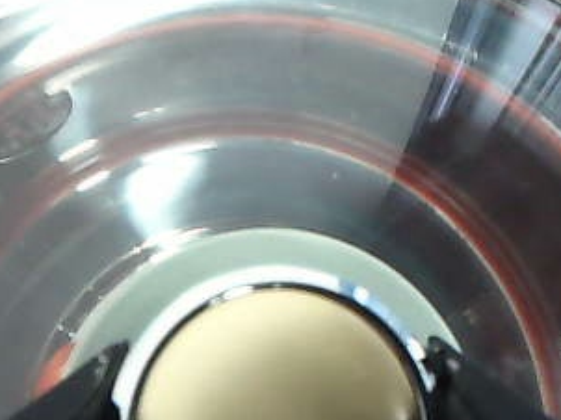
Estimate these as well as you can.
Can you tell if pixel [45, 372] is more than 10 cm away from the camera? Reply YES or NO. YES
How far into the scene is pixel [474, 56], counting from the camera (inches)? about 8.1 in
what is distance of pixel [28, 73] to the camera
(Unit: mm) about 194 mm
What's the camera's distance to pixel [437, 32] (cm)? about 20.6 cm
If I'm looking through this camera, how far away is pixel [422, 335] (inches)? about 4.6 in
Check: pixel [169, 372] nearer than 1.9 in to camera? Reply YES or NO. NO
